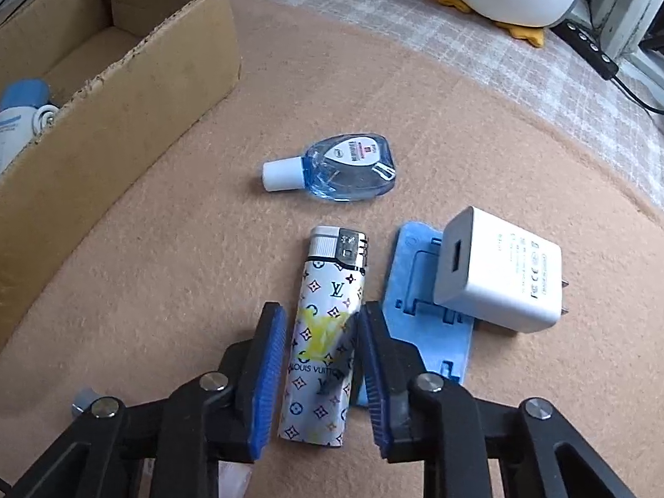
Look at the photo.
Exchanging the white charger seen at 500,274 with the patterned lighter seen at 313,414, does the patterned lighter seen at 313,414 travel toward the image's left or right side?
Right
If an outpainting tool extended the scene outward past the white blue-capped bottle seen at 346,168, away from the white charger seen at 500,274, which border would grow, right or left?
Left
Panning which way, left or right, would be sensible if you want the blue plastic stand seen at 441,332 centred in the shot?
Right
